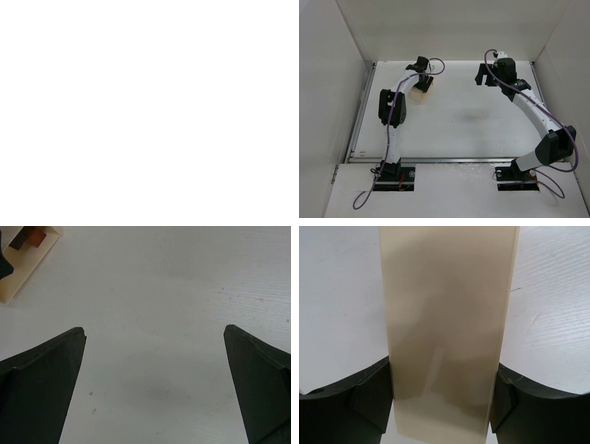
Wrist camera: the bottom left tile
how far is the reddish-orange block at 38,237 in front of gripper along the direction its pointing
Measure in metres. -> 0.294 m or so.
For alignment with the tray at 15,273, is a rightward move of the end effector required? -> no
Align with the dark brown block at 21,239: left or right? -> My answer: left.
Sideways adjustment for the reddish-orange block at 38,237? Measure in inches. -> Approximately 8.7 in to the left.
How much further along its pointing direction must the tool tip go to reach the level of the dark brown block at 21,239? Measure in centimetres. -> Estimated 28.5 cm.
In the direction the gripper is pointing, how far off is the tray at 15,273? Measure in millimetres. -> 242 mm ahead.
